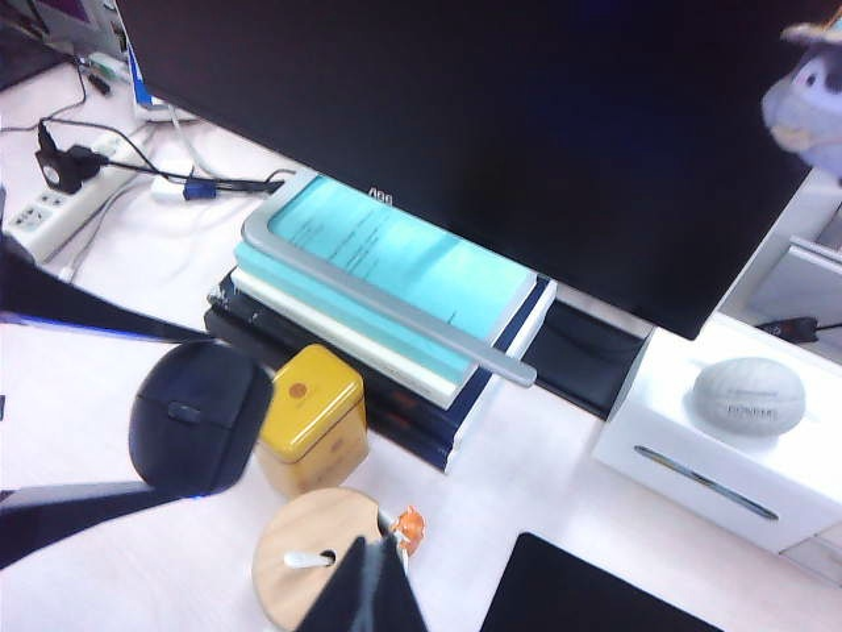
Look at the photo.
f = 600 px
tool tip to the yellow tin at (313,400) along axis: 27.8 centimeters
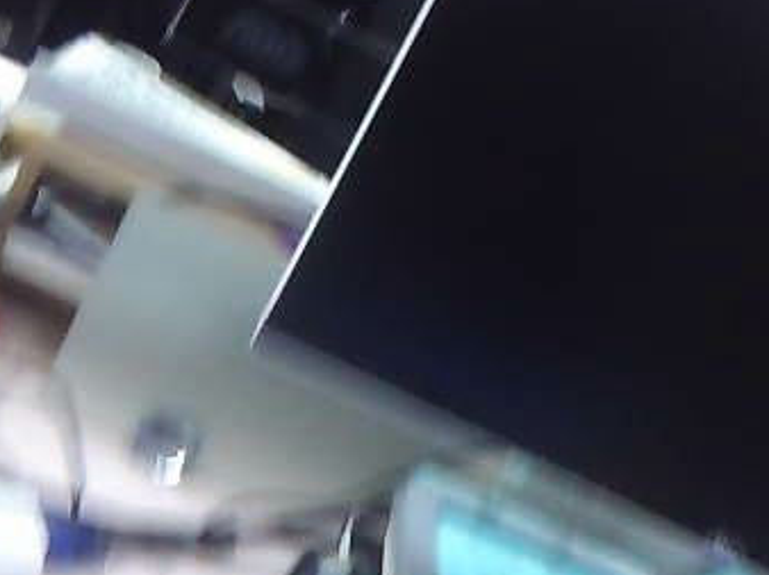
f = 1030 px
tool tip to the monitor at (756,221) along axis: 34.9 centimeters
